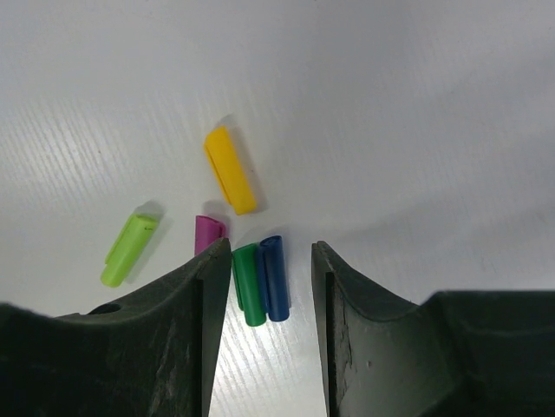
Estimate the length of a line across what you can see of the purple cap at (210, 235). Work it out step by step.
Real size ~ 1.5 cm
Edges: (195, 235), (226, 236)
Apparent size = sqrt((226 - 195)**2 + (236 - 235)**2) = 31 px
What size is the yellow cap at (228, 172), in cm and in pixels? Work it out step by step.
Real size ~ 4.1 cm
Edges: (212, 131), (245, 213)
Apparent size = sqrt((245 - 212)**2 + (213 - 131)**2) = 88 px
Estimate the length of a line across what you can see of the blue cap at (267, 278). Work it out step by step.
Real size ~ 1.2 cm
Edges: (258, 280), (285, 277)
Apparent size = sqrt((285 - 258)**2 + (280 - 277)**2) = 27 px
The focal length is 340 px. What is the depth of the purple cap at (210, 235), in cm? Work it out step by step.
Depth = focal length * real size / apparent size = 340 * 1.5 / 31 = 16.5 cm
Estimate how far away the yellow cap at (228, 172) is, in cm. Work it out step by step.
Depth = focal length * real size / apparent size = 340 * 4.1 / 88 = 15.8 cm
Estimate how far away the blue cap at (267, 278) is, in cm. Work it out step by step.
Depth = focal length * real size / apparent size = 340 * 1.2 / 27 = 15.1 cm
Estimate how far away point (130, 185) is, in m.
0.17
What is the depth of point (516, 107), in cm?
15.6
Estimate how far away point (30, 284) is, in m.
0.18
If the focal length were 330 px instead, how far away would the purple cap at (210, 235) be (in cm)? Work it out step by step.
Depth = focal length * real size / apparent size = 330 * 1.5 / 31 = 16.0 cm
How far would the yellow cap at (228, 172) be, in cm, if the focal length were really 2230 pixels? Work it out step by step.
Depth = focal length * real size / apparent size = 2230 * 4.1 / 88 = 103.9 cm
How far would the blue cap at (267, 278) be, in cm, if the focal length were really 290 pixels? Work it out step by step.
Depth = focal length * real size / apparent size = 290 * 1.2 / 27 = 12.9 cm
